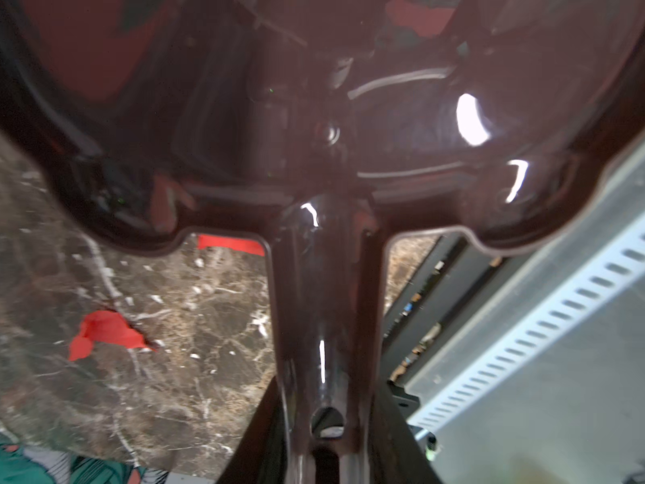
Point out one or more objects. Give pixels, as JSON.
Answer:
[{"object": "dark brown dustpan", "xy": [325, 105]}]

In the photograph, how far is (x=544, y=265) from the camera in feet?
0.55

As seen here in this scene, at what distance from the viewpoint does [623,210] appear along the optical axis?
14.2cm

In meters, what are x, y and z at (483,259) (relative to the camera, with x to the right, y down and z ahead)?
(0.102, 0.010, 0.171)

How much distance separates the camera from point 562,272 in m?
0.17

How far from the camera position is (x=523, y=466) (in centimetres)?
33.7

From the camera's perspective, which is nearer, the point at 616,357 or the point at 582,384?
the point at 616,357

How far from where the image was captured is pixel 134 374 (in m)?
0.28

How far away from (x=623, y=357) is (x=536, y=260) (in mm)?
135

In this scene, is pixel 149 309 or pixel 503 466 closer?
pixel 149 309

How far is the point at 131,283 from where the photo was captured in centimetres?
20.3

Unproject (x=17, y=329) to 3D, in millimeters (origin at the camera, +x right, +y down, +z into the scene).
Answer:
(-268, 72, 246)

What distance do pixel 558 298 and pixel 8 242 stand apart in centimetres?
37.4

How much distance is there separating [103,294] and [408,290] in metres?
0.23

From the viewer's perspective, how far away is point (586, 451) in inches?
11.91

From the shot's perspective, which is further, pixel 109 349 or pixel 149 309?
pixel 109 349

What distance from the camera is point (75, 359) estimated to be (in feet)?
0.88

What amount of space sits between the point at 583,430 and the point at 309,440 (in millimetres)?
371
